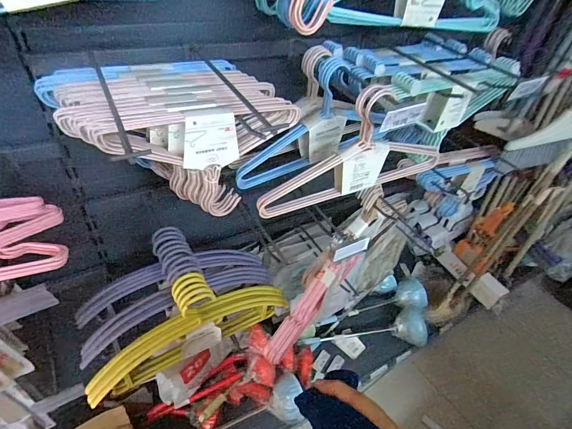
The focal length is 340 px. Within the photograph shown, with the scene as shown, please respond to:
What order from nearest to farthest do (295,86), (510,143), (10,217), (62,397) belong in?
1. (10,217)
2. (62,397)
3. (295,86)
4. (510,143)

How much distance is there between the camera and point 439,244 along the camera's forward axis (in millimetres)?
1489

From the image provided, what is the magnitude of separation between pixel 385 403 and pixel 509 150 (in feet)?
3.798

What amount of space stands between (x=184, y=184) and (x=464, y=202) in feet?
3.959

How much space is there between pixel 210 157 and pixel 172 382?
2.456 ft

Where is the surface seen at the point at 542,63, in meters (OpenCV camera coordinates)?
(0.789, -0.464, 1.046)

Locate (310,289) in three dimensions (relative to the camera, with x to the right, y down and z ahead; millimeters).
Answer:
(53, 159, 727)

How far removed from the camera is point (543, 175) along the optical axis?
3.857 ft

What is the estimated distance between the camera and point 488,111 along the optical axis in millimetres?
1127

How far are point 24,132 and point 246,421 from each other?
1.071 metres

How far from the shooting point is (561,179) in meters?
1.228

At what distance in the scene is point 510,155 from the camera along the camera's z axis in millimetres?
1041

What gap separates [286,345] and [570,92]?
1171 millimetres

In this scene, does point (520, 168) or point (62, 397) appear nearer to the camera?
point (62, 397)

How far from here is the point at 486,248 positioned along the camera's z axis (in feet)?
4.656

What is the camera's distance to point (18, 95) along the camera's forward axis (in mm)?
557

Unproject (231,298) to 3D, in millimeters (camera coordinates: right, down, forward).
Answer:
(-109, 166, 675)

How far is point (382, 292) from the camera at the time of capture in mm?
1607

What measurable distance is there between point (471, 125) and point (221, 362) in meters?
1.157

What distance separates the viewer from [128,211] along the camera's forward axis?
83.5 centimetres

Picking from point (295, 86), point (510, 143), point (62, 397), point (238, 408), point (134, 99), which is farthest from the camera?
point (238, 408)

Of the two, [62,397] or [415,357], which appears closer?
[62,397]

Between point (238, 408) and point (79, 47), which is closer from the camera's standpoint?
point (79, 47)
